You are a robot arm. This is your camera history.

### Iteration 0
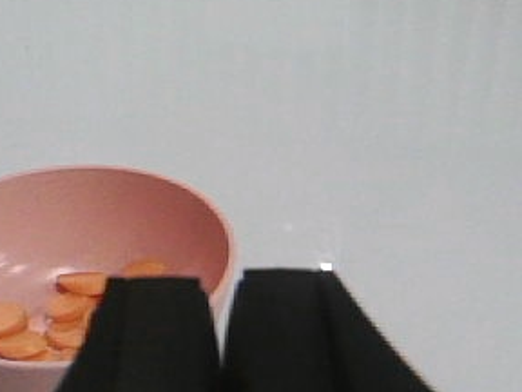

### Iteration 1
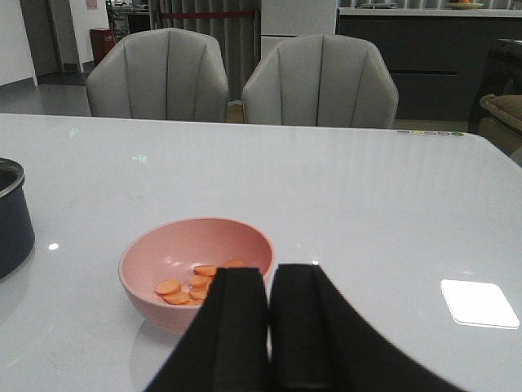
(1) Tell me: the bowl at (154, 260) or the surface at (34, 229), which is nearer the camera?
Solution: the bowl at (154, 260)
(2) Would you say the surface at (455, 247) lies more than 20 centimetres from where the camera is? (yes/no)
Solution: yes
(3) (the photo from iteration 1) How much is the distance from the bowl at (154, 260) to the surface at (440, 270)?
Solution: It comes to 30.1 centimetres.
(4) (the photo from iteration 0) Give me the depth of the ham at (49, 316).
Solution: The ham at (49, 316) sits about 40.1 centimetres away.
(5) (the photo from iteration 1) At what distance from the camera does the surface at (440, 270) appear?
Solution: Roughly 43.2 centimetres from the viewpoint.
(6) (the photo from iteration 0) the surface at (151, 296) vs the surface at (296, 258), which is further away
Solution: The surface at (296, 258), by depth.
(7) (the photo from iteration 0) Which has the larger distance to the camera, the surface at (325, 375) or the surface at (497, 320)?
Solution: Farther: the surface at (497, 320)
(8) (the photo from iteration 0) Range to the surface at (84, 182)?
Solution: Depth: 42.1 centimetres.
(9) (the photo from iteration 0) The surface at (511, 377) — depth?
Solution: The surface at (511, 377) sits about 39.0 centimetres away.
